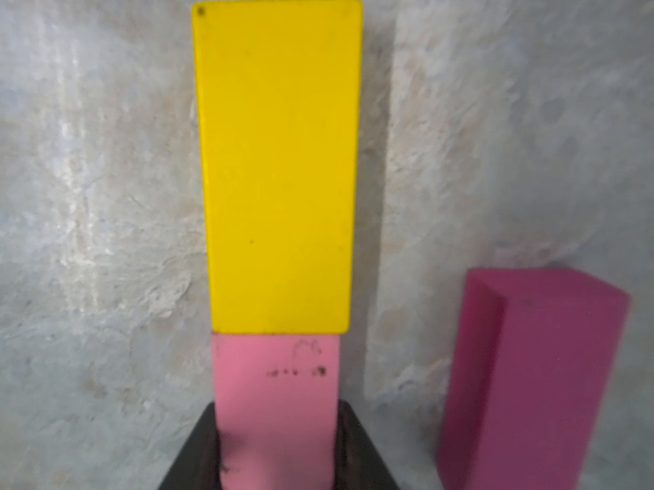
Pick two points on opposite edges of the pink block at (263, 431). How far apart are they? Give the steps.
Physical span ≈ 2.8 cm
Endpoints: (218, 431), (336, 431)
Span in the image = 336 − 218 = 118 px
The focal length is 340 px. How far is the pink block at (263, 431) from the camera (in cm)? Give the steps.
Depth = focal length × physical span / span in the image = 340 × 2.8 / 118 = 8.1 cm
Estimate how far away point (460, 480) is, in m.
0.09
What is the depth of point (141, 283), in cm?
8.9
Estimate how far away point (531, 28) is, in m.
0.07
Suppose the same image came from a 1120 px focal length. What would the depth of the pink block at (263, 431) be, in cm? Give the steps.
Depth = focal length × physical span / span in the image = 1120 × 2.8 / 118 = 26.6 cm
